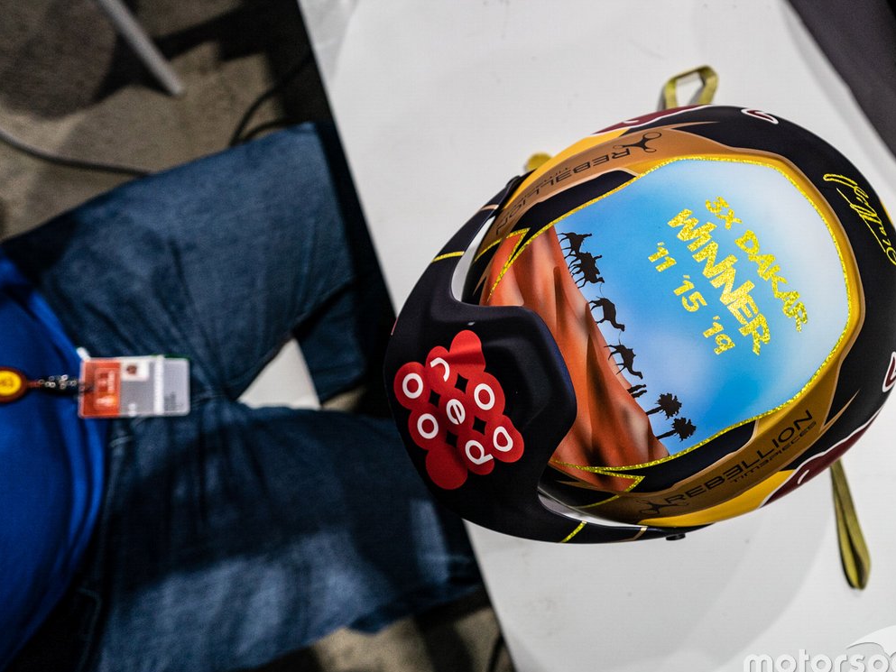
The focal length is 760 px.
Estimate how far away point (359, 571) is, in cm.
66.4
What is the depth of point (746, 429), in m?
0.46
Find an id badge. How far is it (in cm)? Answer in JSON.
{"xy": [133, 386], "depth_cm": 66.5}
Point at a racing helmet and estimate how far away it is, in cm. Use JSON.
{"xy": [653, 330], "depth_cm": 45.3}
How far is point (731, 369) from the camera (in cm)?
45.1
